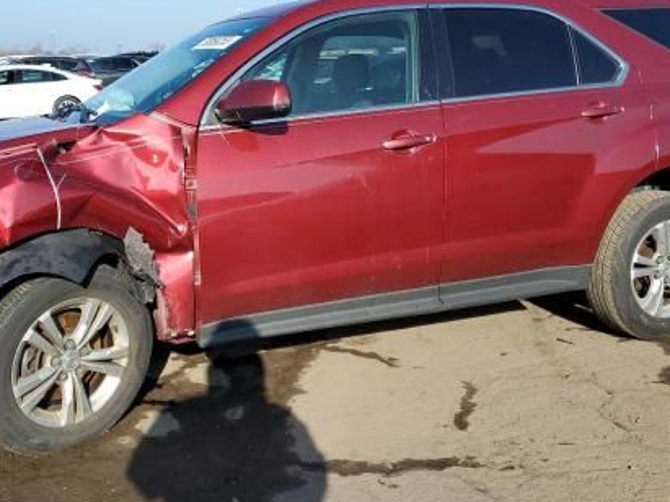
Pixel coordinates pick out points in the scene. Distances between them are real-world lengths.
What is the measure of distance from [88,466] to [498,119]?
8.62 ft

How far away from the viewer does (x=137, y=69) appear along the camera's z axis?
4.68 metres

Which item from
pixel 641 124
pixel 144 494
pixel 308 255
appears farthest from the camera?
pixel 641 124

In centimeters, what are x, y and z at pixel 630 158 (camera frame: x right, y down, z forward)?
(161, -51, 461)

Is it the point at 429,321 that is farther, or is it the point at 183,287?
the point at 429,321

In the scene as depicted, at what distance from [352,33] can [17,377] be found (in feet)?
7.56

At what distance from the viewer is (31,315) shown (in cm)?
337

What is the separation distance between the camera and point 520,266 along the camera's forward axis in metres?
4.53

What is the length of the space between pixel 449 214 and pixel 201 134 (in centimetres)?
134

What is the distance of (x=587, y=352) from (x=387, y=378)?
123cm

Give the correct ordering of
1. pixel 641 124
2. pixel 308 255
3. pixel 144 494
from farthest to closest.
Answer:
1. pixel 641 124
2. pixel 308 255
3. pixel 144 494

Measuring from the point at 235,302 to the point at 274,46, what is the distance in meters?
1.25

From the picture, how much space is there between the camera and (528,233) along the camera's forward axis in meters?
4.47

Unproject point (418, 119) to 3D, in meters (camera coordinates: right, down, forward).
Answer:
(0.41, -0.65, 4.10)

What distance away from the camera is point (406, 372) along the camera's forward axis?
178 inches

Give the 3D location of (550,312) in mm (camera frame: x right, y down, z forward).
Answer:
(1415, 404, 5506)

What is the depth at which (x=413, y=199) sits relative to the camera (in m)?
4.09

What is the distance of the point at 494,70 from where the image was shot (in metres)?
4.37

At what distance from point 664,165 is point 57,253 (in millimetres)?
3332

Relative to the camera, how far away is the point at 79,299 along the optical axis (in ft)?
11.5

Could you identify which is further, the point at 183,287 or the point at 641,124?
the point at 641,124

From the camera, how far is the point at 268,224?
3.77 meters

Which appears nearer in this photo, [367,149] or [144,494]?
[144,494]
